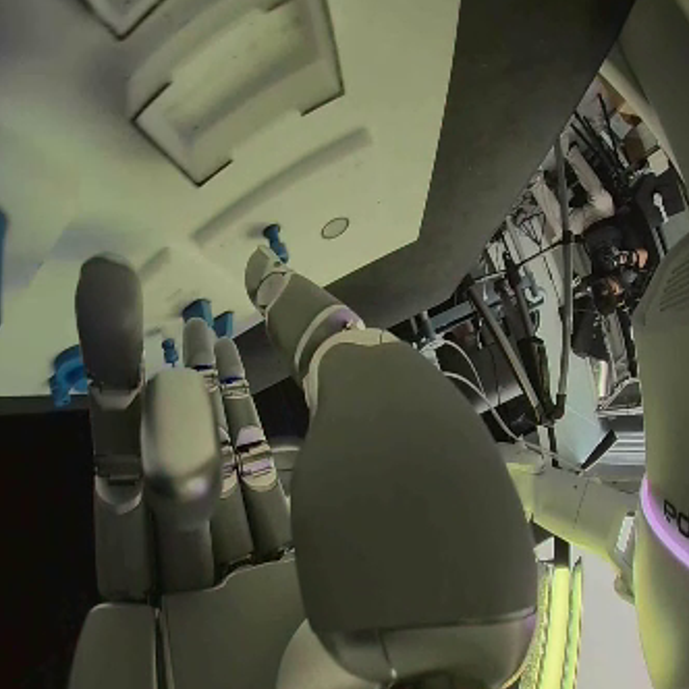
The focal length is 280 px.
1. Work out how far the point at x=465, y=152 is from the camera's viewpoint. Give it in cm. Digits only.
19.1
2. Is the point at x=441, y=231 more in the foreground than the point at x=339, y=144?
No.
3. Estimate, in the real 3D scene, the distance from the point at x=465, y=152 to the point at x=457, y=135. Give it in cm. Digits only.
2.5
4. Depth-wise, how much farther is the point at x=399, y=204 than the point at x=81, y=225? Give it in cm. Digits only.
12.9
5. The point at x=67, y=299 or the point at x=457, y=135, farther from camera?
point at x=457, y=135
